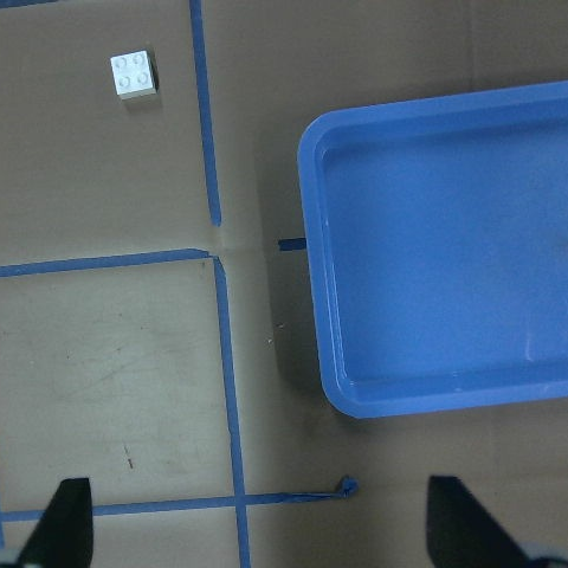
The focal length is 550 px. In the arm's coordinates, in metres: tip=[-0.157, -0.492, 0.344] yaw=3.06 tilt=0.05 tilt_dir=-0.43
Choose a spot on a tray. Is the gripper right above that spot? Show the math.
Tray: pixel (449, 206)
Where the gripper would land: (250, 313)
Gap right in the picture ≈ 0.179 m
Gap up in the picture ≈ 0.097 m
Picture right, in the arm's axes = (cos(yaw), sin(yaw)) = (cos(3.06), sin(3.06)) = (-0.997, 0.082)
Picture up, in the arm's axes = (-sin(yaw), cos(yaw)) = (-0.082, -0.997)
Move = gap right · picture right + gap up · picture up = 0.179 · (-0.997, 0.082) + 0.097 · (-0.082, -0.997) = (-0.186, -0.082) m
Goal = tip + move = (-0.157, -0.492) + (-0.186, -0.082) = (-0.343, -0.574) m
Length of the move = √((-0.186)² + (-0.082)²) = 0.203 m
Lined up (within 0.02 m)? 0.203 ≥ 0.02, so no
